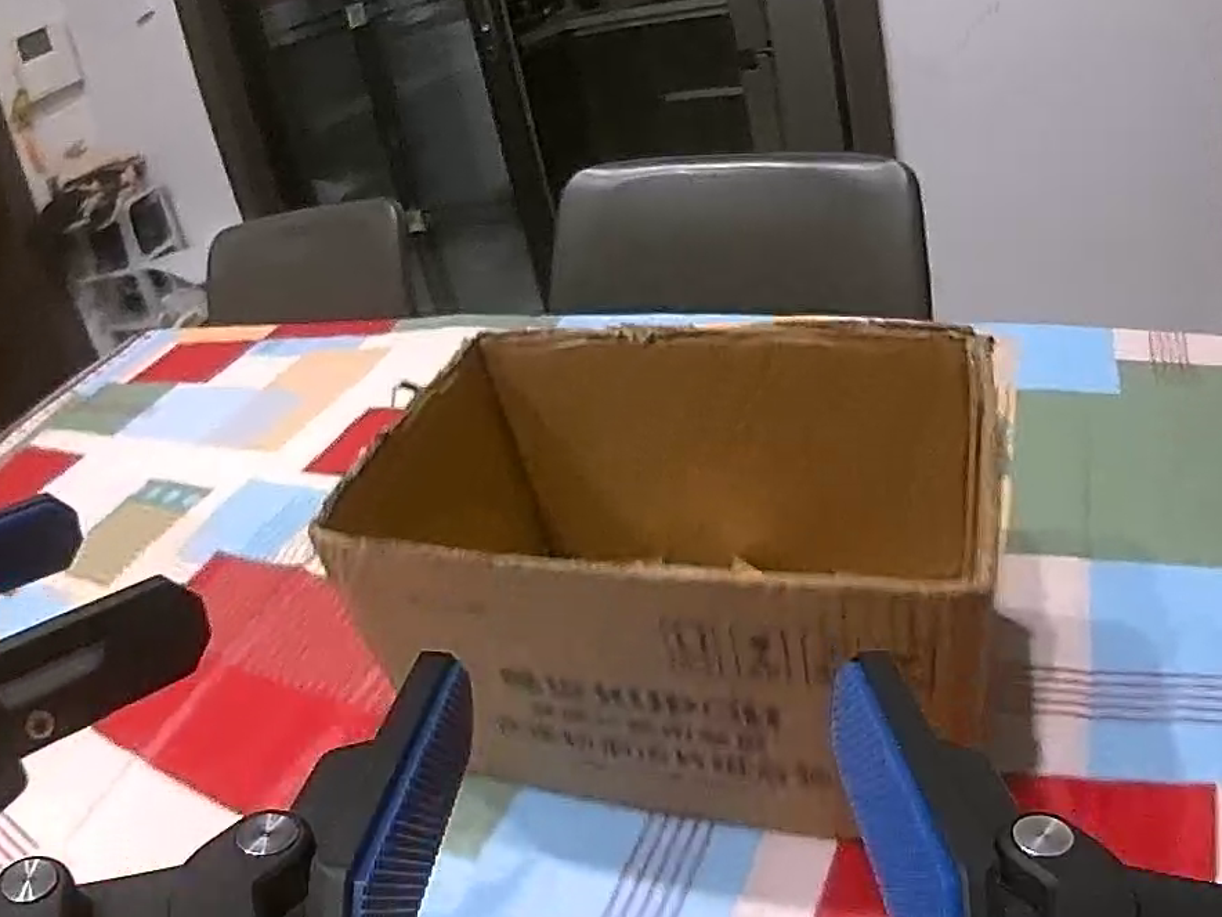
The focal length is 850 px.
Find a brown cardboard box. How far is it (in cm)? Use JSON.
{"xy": [651, 538], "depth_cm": 44.2}
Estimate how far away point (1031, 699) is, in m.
0.34
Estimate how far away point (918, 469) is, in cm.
36.5
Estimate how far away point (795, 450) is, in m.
0.38
